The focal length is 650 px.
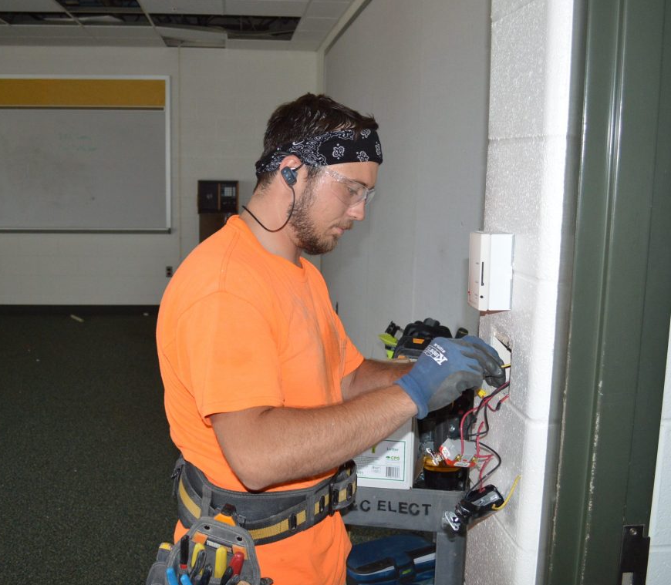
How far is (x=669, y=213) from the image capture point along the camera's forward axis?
0.88 metres

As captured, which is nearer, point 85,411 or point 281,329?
point 281,329

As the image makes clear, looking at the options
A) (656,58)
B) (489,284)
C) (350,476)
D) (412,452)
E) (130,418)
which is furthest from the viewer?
(130,418)

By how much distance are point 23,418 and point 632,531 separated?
3761mm

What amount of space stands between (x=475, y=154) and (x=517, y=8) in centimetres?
126

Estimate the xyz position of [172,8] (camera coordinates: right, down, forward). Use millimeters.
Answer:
(-1252, -2179, 4952)

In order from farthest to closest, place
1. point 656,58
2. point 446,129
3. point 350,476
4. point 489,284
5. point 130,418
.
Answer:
1. point 130,418
2. point 446,129
3. point 350,476
4. point 489,284
5. point 656,58

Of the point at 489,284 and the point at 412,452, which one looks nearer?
the point at 489,284

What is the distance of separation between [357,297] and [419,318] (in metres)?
1.43

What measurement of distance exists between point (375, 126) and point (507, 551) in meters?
0.82

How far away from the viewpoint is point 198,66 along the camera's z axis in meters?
6.42

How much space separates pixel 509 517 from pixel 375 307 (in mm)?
2734

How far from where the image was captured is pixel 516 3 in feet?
3.39

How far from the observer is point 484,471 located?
4.01ft

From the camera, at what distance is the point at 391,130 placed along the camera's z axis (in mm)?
3345

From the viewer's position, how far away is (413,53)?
2941 mm

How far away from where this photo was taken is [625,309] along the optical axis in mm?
887

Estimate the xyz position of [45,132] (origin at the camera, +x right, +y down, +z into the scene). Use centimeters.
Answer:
(-289, -159, 644)

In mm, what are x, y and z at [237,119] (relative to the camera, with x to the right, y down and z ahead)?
(-985, -1753, 6519)

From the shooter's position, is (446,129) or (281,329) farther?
(446,129)

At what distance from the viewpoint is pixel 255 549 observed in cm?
112

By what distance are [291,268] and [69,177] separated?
19.7 feet

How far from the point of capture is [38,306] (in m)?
6.78
